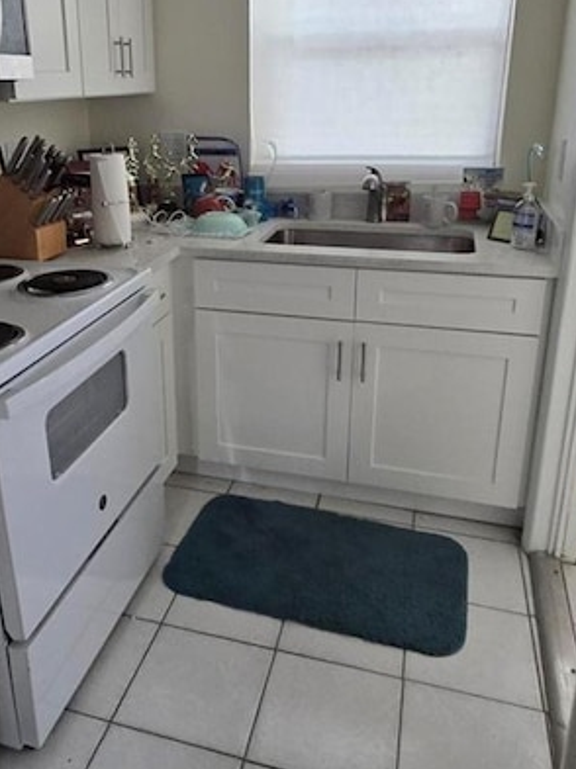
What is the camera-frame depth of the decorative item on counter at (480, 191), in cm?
253.1
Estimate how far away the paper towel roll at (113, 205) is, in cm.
208.6
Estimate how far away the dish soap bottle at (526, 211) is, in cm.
220.1
